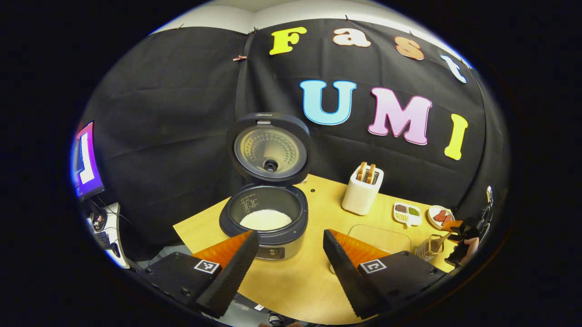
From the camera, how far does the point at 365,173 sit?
0.528m

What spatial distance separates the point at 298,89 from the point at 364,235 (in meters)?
0.942

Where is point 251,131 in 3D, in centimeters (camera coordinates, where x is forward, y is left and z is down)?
(33.7, 9.8, -9.7)

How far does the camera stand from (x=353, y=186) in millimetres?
497

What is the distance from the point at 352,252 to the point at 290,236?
22.2 centimetres

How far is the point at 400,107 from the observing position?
561mm

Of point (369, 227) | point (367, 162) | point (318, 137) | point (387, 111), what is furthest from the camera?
point (318, 137)

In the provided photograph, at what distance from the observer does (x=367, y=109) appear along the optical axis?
2.170ft

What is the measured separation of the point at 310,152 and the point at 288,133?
7.9 centimetres

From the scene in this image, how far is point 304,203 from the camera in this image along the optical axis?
393 millimetres

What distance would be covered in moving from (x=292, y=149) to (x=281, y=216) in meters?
0.261

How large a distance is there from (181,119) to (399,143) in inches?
50.40

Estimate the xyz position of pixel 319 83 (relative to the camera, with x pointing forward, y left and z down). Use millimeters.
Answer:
(725, -169, -559)

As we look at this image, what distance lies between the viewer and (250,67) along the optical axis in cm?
84.7

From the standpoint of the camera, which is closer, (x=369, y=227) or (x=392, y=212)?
(x=369, y=227)

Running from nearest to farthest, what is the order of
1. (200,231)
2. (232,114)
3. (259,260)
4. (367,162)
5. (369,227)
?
(259,260) → (200,231) → (369,227) → (367,162) → (232,114)

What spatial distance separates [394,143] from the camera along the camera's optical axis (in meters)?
0.646

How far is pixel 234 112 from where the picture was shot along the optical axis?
98.6 cm

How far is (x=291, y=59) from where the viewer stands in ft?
2.377

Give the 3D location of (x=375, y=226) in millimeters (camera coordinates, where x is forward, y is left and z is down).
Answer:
(455, -329, 269)

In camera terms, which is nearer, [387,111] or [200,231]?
[200,231]

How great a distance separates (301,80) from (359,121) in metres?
0.458

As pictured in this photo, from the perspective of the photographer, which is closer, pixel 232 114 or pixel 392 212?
pixel 392 212
